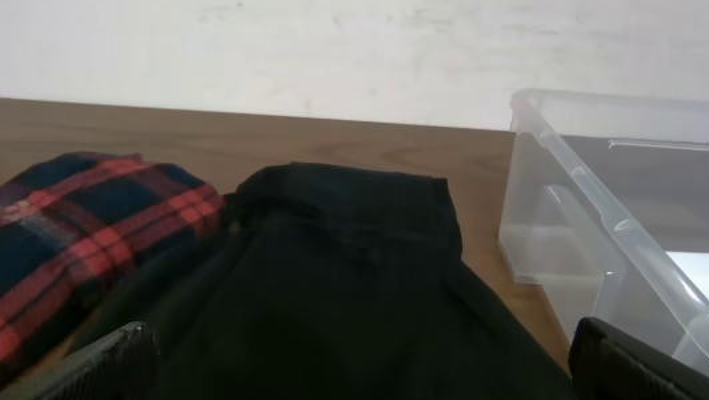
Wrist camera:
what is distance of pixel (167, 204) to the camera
Approximately 13.4 inches.

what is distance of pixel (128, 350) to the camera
Approximately 3.5 inches.

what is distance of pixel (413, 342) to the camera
Approximately 10.0 inches.

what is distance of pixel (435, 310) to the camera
Approximately 10.9 inches.

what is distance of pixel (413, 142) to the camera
Approximately 22.3 inches.

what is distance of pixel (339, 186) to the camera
Approximately 15.5 inches.

